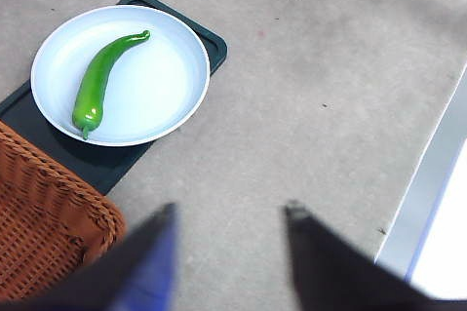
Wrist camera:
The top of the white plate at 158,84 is 2.4 cm above the work surface.
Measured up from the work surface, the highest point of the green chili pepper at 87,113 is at 3.4 cm.
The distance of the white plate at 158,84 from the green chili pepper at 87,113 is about 9.8 cm.
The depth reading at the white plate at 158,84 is 53.5 cm.
